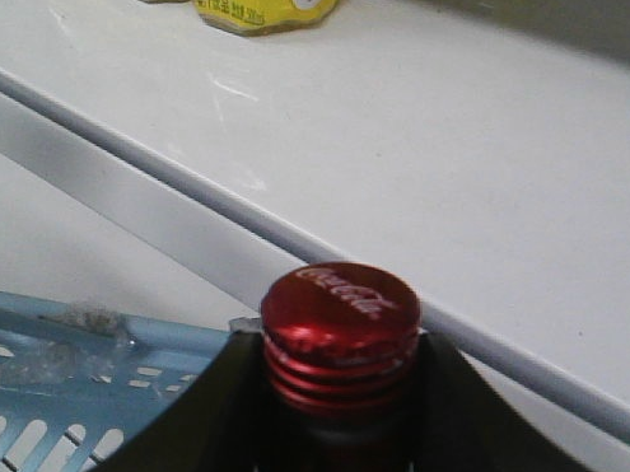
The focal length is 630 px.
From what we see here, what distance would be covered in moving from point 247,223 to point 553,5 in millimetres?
227

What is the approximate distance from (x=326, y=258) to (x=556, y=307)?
0.07m

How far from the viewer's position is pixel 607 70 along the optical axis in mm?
290

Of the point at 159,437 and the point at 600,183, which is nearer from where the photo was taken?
the point at 159,437

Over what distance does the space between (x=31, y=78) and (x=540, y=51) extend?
0.23 meters

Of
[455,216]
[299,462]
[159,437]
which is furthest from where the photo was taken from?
[455,216]

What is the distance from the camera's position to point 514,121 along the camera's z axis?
258 millimetres

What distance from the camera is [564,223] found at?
0.705ft

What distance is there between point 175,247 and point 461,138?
120mm

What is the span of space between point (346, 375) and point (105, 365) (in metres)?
0.17

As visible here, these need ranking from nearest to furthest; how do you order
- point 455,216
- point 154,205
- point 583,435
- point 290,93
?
1. point 583,435
2. point 455,216
3. point 154,205
4. point 290,93

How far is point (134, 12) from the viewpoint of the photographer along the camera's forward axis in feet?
1.03

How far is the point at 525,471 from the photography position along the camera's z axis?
0.242ft

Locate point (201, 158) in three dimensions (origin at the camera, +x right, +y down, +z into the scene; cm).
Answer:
(-4.1, -2.9, 23.5)

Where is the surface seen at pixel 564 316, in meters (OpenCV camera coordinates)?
(0.074, 0.024, 0.187)

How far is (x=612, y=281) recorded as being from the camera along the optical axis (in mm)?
197

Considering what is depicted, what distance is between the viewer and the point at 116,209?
25.5cm

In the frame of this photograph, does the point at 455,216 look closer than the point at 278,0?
Yes

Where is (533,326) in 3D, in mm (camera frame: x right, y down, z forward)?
(64, 26, 184)

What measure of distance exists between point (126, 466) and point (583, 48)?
0.982ft

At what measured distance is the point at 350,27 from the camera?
310 millimetres

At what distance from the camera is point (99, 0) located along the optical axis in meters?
0.32

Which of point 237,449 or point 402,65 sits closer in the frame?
point 237,449
